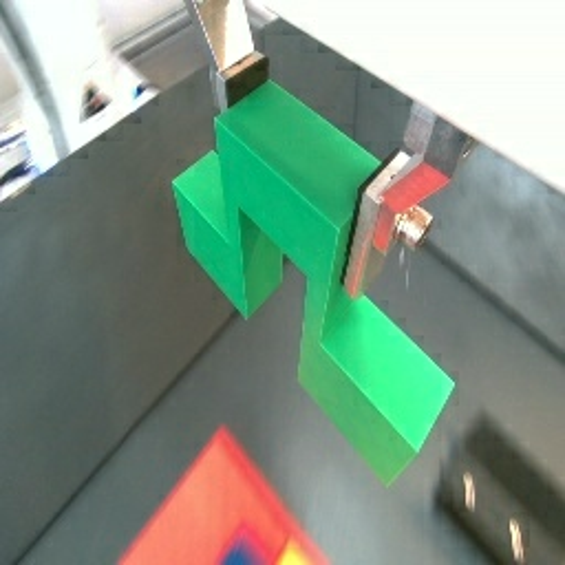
[request] The surface at (305, 93) is how far from the camera in m?
[reply] about 0.471 m
[request] Which is nearer to the camera, would you say: the surface at (561, 261) or the surface at (120, 387)?
[reply] the surface at (120, 387)
[request] what is distance of the surface at (71, 464) to the camera
(Unit: m)
[reply] about 0.342 m
[request] How far away does the surface at (371, 541) sit from the point where this was shot in m?
[reply] about 0.344 m
[request] Quick check: how far is the surface at (190, 78) from the surface at (561, 261) in m?
[reply] about 0.472 m
[request] From this vantage point, how far off is the surface at (190, 78) in m?
[reply] about 0.385 m
[request] The surface at (371, 541) to the surface at (305, 93), how far in m?
[reply] about 0.414 m
